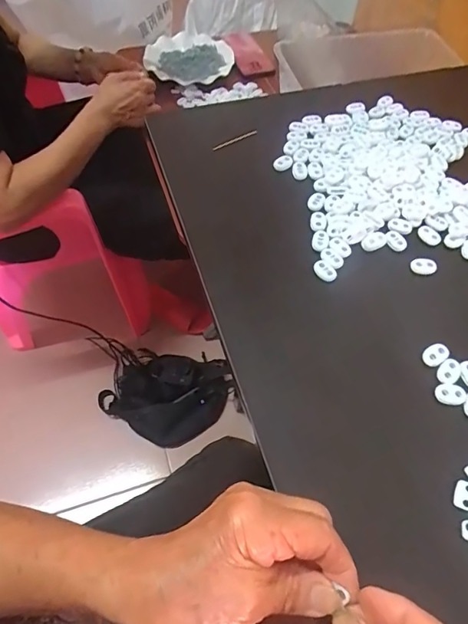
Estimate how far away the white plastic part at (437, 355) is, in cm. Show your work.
Edge pixels: (424, 364), (446, 346)
Physical size ≈ 2.2 cm
Size in the image = √((446 − 424)² + (364 − 346)²) = 28 px
Focal length ≈ 440 px
Depth = focal length × physical size ÷ size in the image = 440 × 2.2 ÷ 28 = 34.6 cm
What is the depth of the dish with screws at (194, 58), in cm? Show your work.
Edge pixels: (143, 54), (234, 64)
Physical size ≈ 19.1 cm
Size in the image = √((234 − 143)² + (64 − 54)²) = 92 px
Depth = focal length × physical size ÷ size in the image = 440 × 19.1 ÷ 92 = 91.3 cm
